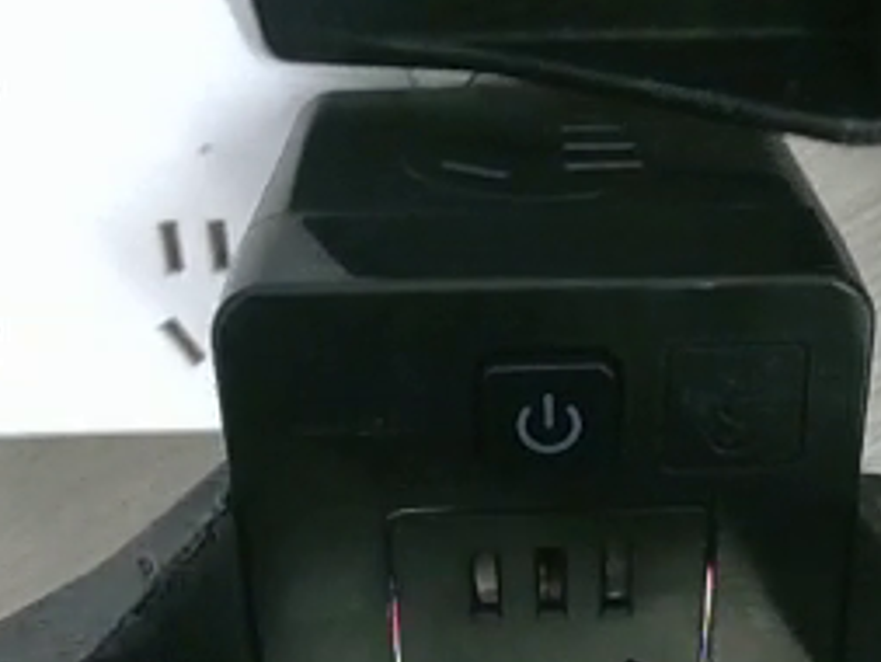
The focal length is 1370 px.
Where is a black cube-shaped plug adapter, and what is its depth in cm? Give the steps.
Pixel: (544, 339)
Edges: (228, 446), (861, 422)
Size in the image = sqrt((861 - 228)**2 + (446 - 422)**2) = 633 px
Physical size ~ 5.7 cm
Depth = focal length * physical size / size in the image = 1370 * 5.7 / 633 = 12.3 cm
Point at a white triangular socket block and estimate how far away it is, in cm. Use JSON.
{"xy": [26, 141], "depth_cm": 17.2}
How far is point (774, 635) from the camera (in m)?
0.13
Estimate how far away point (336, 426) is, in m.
0.12
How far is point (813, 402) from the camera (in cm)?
12.3
